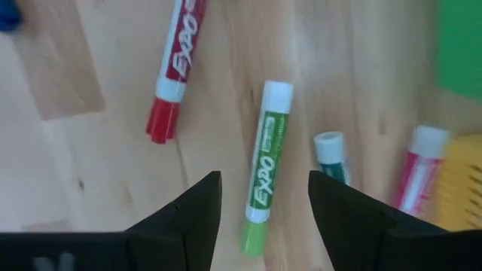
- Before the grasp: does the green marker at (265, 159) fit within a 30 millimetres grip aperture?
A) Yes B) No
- A)
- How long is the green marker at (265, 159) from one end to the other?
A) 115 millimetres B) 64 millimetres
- A)
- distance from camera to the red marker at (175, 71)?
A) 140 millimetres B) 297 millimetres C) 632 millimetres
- A)
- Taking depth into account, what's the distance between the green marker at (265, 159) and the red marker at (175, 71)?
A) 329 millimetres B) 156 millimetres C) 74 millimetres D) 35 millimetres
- C)
